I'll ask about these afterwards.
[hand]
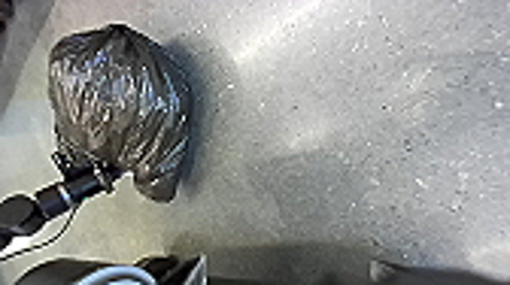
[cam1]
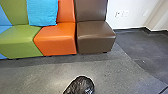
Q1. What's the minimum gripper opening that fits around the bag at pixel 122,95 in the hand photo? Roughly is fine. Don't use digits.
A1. Twenty-three centimetres.

